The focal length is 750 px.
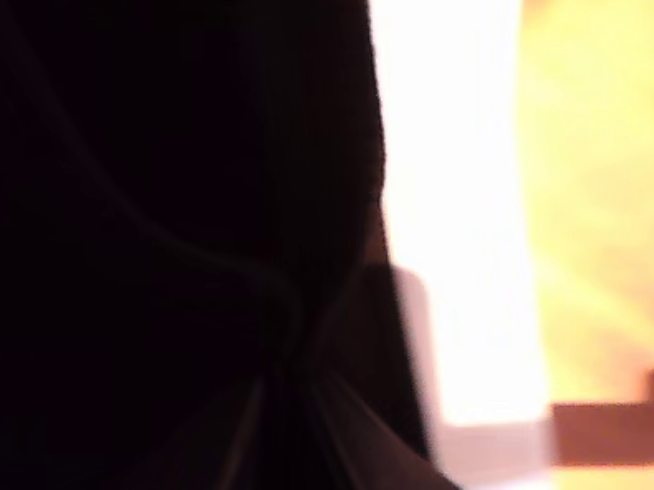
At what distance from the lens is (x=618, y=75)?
164 mm

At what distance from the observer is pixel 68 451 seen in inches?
5.78

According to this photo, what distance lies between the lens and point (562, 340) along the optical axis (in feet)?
0.54

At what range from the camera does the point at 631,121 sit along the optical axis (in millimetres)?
165

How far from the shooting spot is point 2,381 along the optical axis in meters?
0.14

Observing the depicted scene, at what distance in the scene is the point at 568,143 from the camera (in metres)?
0.16

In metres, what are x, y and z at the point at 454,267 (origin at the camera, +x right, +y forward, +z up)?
(0.026, 0.159, -0.005)

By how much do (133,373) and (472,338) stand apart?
7.0cm

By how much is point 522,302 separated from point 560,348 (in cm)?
1.3

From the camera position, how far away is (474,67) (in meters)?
0.16

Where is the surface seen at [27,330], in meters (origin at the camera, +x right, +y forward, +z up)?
(-0.058, 0.144, -0.017)

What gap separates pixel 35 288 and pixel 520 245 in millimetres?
100

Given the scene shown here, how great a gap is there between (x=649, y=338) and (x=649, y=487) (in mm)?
32

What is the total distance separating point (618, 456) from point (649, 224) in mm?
50

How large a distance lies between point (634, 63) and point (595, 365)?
2.54 inches

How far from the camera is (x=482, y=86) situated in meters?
0.16

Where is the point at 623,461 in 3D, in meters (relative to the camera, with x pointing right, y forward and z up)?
(0.063, 0.168, -0.046)

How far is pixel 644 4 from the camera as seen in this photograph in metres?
0.16
